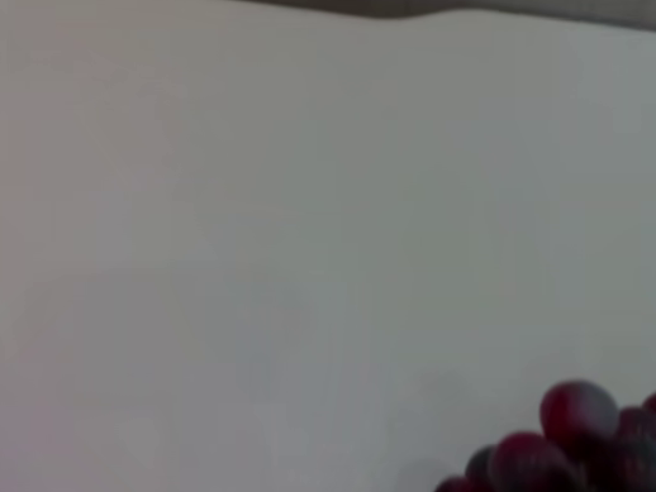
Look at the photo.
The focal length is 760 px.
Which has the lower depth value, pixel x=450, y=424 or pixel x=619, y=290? pixel x=450, y=424
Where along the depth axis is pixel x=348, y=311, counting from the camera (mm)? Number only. 289
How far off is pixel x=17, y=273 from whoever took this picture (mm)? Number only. 299
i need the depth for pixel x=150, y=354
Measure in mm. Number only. 273
